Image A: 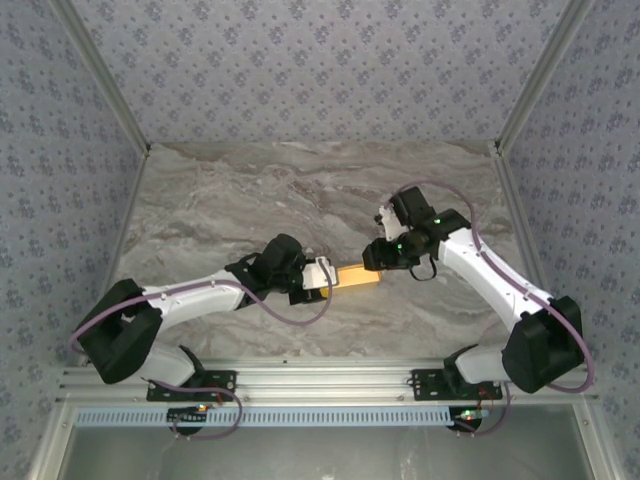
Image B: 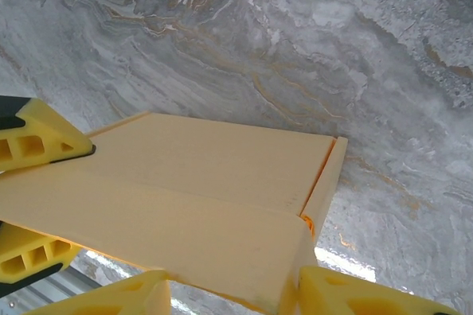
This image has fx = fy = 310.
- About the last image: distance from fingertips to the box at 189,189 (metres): 0.05
